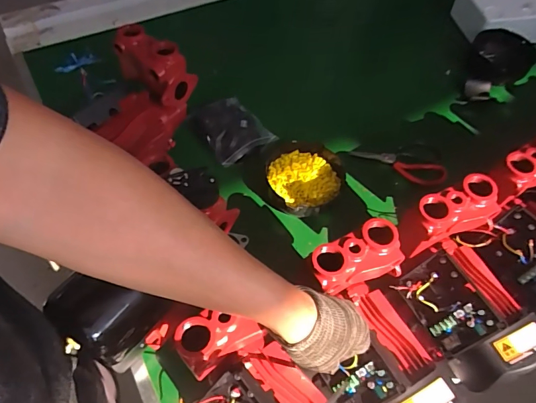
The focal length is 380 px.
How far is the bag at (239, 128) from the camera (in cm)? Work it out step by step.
Opposite edges: (209, 103), (249, 154)
True size ≈ 12.4 cm
Size in the image = sqrt((249 - 209)^2 + (154 - 103)^2) = 65 px
Distance = focal length * true size / size in the image = 380 * 12.4 / 65 = 72.5 cm
